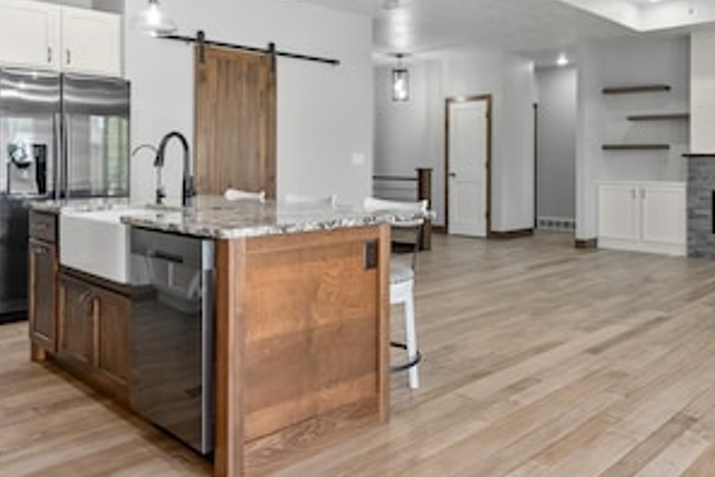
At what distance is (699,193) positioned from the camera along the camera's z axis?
296 inches

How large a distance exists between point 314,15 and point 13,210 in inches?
131

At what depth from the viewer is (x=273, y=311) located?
8.33 feet

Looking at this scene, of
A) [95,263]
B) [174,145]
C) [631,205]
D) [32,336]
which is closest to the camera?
[95,263]

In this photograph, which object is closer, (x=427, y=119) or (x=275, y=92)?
(x=275, y=92)

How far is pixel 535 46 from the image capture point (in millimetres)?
8793

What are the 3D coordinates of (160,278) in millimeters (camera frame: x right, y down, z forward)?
(-746, 138, 2718)

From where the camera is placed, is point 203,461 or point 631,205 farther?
point 631,205

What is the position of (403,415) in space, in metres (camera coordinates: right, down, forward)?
(0.21, 0.76, 3.06)

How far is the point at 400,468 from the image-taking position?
2.55 meters

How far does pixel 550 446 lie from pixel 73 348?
2327 mm

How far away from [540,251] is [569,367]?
4659mm

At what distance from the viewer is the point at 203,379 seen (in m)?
2.52

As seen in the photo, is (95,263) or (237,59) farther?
(237,59)

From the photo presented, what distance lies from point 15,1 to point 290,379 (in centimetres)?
386

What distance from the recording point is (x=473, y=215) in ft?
32.1

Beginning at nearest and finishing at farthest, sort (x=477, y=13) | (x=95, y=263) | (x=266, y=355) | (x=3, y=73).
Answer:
(x=266, y=355)
(x=95, y=263)
(x=3, y=73)
(x=477, y=13)

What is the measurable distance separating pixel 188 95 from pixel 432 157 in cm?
517

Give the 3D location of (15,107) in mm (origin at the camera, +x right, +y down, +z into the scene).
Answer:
(-2336, -929, 4841)

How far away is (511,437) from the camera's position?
2791 millimetres

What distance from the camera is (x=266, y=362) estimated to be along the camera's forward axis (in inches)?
100

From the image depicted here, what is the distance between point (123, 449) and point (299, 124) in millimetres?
4351

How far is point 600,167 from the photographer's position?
8581mm
